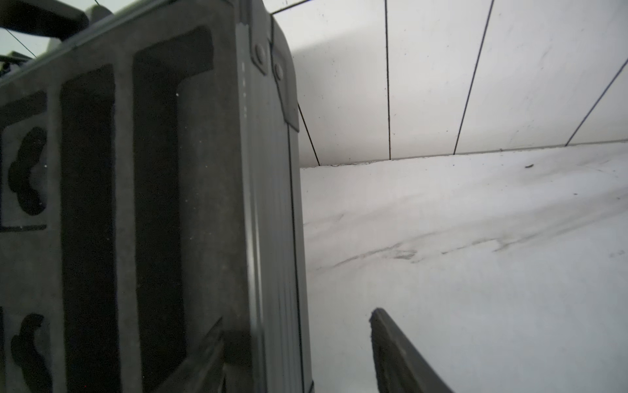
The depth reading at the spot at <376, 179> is 21.2 cm.
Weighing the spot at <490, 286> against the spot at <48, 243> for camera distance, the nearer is the spot at <48, 243>.
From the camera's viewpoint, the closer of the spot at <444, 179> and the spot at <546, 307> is the spot at <546, 307>.
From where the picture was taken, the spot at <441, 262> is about 16.0 cm away.
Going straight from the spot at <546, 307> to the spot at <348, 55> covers 19.2 cm.
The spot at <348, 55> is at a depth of 15.6 cm.
